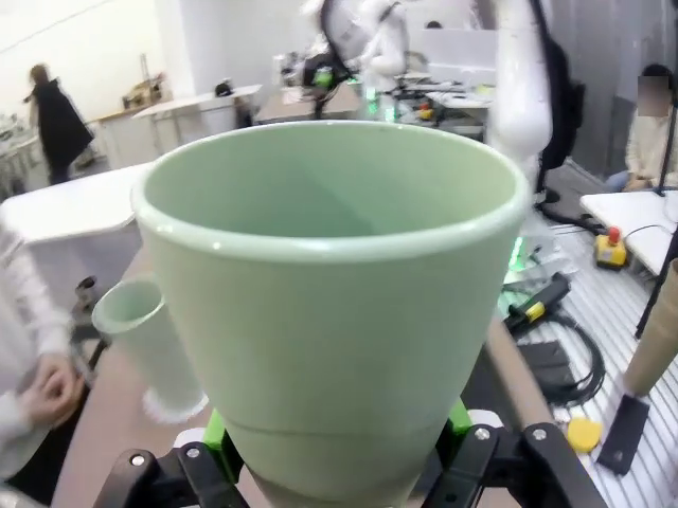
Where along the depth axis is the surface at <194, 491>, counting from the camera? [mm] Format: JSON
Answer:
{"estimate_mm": 83}
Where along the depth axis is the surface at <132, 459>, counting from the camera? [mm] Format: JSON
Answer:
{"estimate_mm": 82}
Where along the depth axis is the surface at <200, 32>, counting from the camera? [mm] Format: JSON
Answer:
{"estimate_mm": 3359}
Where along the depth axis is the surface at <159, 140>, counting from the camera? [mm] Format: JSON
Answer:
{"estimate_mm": 3662}
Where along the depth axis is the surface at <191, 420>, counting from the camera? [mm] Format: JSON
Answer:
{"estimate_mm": 410}
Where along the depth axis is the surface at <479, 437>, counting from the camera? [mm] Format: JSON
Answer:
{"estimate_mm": 92}
